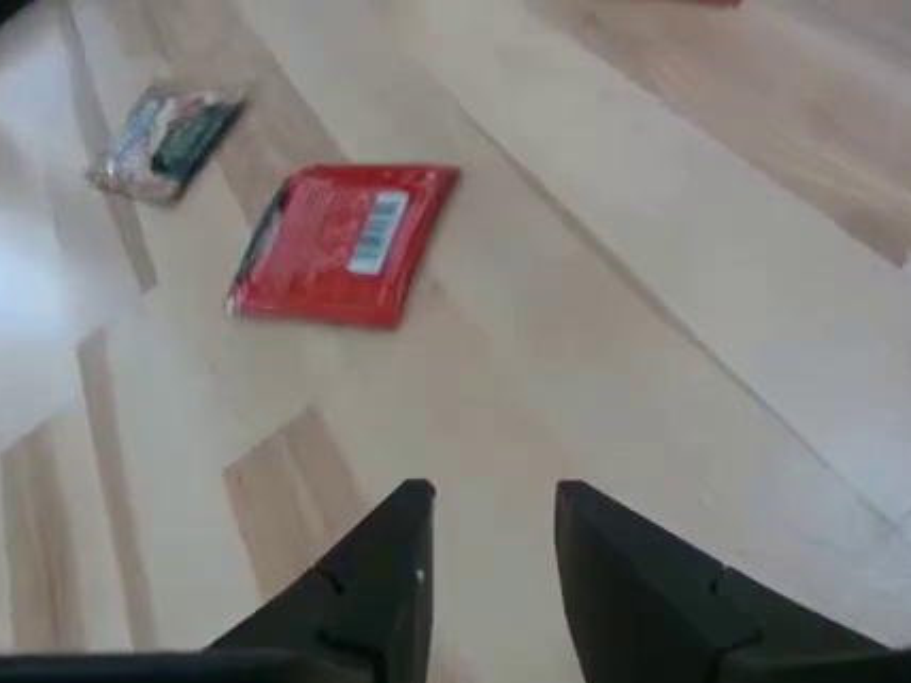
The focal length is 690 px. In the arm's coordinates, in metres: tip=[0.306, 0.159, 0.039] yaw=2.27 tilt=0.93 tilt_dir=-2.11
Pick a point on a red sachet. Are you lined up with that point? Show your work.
Red sachet: at (343, 232)
Where the gripper would land if lowered straight down: (577, 583)
Error right in the image ≈ -0.067 m
Error up in the image ≈ 0.121 m
Image right, in the arm's axes = (cos(yaw), sin(yaw)) = (cos(2.27), sin(2.27)) = (-0.644, 0.765)
Image up, in the arm's axes = (-sin(yaw), cos(yaw)) = (-0.765, -0.644)
Move = error right × image right + error up × image up = -0.067 × (-0.644, 0.765) + 0.121 × (-0.765, -0.644) = (-0.049, -0.129) m
Target = tip + move = (0.306, 0.159) + (-0.049, -0.129) = (0.257, 0.030) m
Length of the move = √((-0.049)² + (-0.129)²) = 0.138 m
Lined up (within 0.02 m)? 0.138 ≥ 0.02, so no
